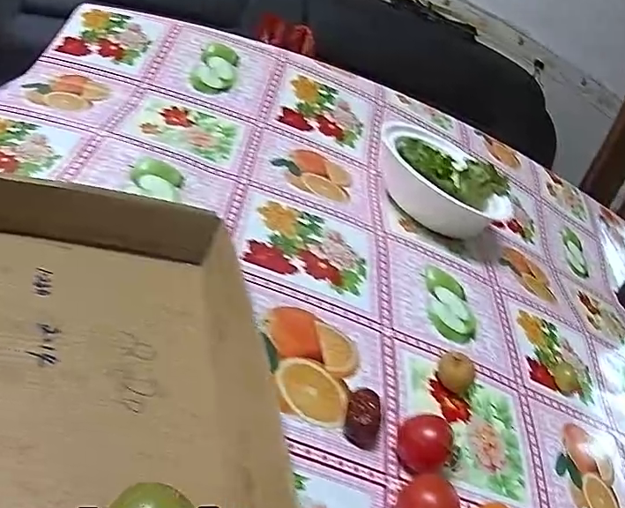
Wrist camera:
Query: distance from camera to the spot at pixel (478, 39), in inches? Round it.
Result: 66 in
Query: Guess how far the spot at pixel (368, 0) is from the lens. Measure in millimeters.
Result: 1560 mm
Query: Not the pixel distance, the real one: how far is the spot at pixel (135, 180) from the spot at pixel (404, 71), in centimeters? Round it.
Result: 132 cm
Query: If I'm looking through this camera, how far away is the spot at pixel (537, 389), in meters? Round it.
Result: 0.40 m
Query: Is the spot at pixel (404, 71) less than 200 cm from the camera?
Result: yes
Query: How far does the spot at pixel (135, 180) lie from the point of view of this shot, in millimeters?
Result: 390 mm
